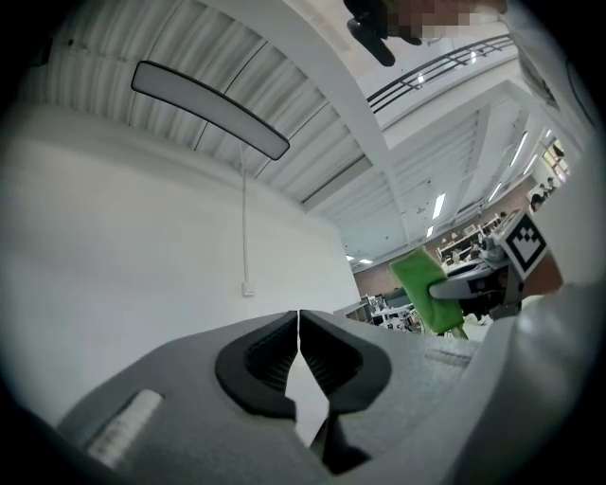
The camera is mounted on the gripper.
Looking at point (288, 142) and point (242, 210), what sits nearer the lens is point (288, 142).
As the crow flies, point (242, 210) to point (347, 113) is 1255 mm.
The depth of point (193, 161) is 1004 mm.
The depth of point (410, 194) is 2388 mm.
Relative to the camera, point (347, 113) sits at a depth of 947 mm.
